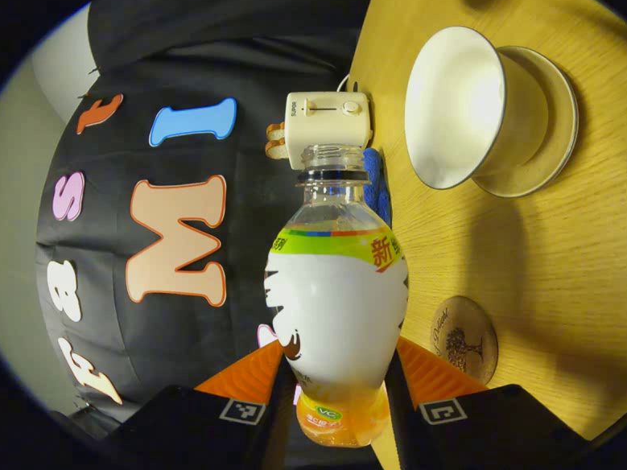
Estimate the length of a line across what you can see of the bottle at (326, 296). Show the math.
Physical size ≈ 5.8 cm
Edges: (266, 296), (406, 296)
Size in the image = 406 − 266 = 140 px
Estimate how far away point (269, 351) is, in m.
0.117
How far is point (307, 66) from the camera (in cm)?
77.8
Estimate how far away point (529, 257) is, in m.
0.149
